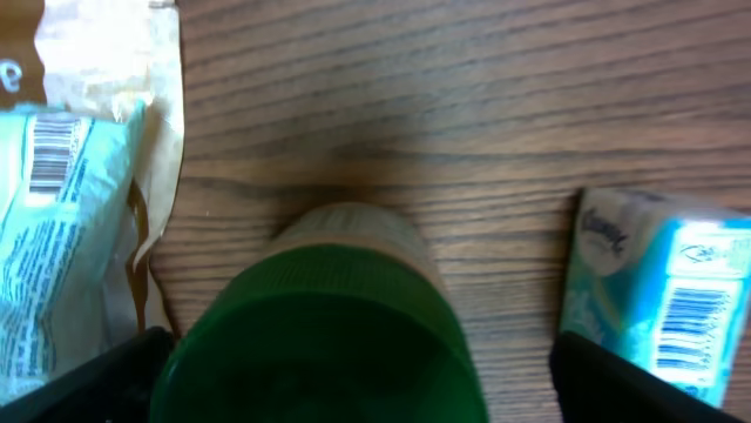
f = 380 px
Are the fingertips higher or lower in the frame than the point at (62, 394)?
In the frame, the fingertips appear higher than the point at (62, 394).

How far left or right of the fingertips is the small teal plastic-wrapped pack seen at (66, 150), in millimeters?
Approximately 92 millimeters left.

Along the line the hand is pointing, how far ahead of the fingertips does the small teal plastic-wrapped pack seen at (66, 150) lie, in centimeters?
Looks like 3.8 centimeters.

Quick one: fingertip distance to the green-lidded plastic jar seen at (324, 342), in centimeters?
Distance is 3.4 centimeters.

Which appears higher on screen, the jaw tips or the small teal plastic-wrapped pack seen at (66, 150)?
In the camera image, the small teal plastic-wrapped pack seen at (66, 150) appears higher than the jaw tips.

